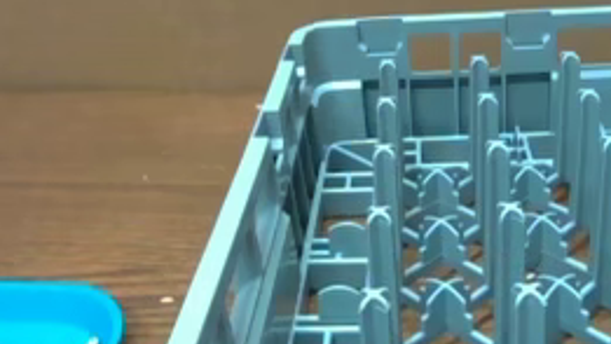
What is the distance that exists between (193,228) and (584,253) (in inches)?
9.32

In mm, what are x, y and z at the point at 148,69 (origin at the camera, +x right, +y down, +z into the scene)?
(-137, -93, 688)

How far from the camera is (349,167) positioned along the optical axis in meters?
0.497

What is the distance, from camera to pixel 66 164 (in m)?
0.588

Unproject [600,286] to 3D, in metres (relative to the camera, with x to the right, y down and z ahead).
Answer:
(0.150, 0.058, 0.376)

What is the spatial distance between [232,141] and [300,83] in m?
0.135

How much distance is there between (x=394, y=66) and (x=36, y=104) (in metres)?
0.374

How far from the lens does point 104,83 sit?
2.327 feet

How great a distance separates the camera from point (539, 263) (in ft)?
1.291

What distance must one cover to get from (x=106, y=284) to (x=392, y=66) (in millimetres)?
217

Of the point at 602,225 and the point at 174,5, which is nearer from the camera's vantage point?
the point at 602,225

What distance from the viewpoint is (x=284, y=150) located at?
15.33 inches

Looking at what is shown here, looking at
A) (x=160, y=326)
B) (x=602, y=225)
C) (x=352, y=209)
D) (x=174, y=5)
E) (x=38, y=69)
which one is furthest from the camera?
(x=38, y=69)

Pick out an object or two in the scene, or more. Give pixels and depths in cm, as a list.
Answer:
- teal tray (43, 321): 41.7 cm

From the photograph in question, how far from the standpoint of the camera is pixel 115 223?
50.5 centimetres

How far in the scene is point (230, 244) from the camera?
0.282 m

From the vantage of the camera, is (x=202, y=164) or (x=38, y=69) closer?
(x=202, y=164)

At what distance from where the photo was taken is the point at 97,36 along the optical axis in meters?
0.686
